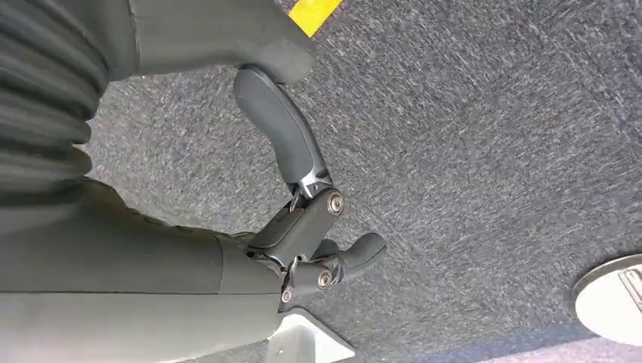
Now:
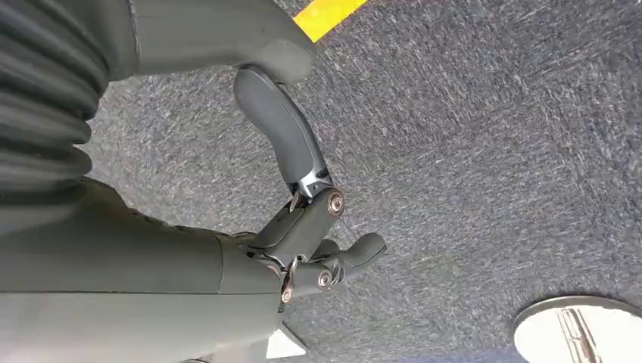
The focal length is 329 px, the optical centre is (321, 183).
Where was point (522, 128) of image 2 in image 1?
[547, 79]
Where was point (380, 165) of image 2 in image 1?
[401, 147]
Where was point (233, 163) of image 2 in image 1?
[254, 170]
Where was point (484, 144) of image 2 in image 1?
[509, 105]
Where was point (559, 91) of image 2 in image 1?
[582, 32]
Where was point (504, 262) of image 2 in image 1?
[551, 228]
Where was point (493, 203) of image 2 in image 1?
[528, 167]
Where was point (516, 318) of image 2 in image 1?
[574, 287]
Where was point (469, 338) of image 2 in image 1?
[525, 317]
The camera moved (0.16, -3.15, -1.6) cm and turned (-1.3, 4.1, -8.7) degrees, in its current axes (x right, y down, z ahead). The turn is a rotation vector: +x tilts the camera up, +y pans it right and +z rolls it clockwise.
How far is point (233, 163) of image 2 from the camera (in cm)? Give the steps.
In image 1: (254, 170)
Lens distortion: small
With the camera's turn undone = (254, 170) rotated by (1.3, -4.1, 8.7) degrees = (232, 150)
Parallax in y = 150 - 163 = -13 px
Pixels from centre = 150 - 183 = -33 px
Depth = (focal length × move down - pixels from centre × move ahead) / parallax = (329 × (-3.15) - (-33) × (-1.6)) / (-13) = (-1036.35 - 52.8) / (-13) = -1089.15 / (-13) = 83.8 cm
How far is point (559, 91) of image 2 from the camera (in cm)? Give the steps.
In image 1: (582, 32)
Lens distortion: small
With the camera's turn undone = (582, 32) rotated by (1.3, -4.1, 8.7) degrees = (567, 69)
Parallax in y = 69 - 91 = -22 px
Pixels from centre = 69 - 183 = -114 px
Depth = (focal length × move down - pixels from centre × move ahead) / parallax = (329 × (-3.15) - (-114) × (-1.6)) / (-22) = (-1036.35 - 182.4) / (-22) = -1218.75 / (-22) = 55.4 cm
